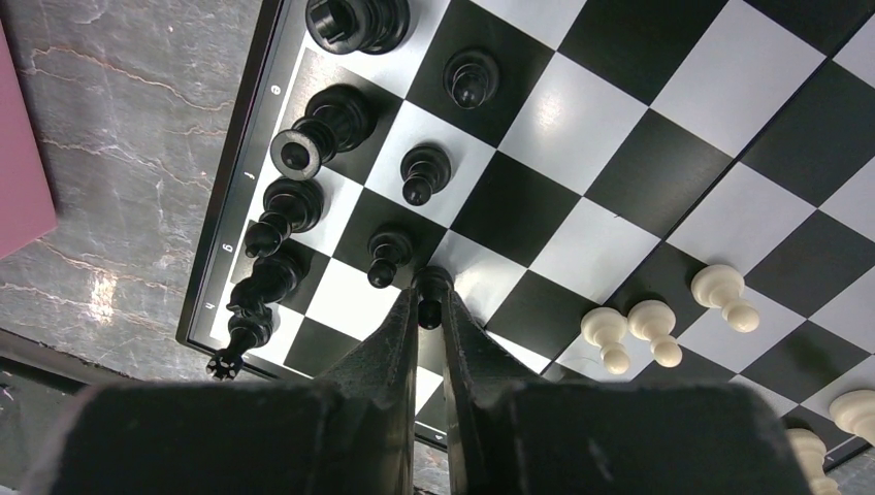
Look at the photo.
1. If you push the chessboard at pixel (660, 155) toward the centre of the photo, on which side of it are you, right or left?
right
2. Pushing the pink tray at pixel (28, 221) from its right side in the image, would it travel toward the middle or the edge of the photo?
the edge
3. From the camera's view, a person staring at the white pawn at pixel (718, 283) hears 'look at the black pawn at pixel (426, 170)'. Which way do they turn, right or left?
left
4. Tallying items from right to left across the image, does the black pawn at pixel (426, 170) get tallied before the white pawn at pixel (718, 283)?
no
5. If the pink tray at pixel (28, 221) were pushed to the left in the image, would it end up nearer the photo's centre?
no
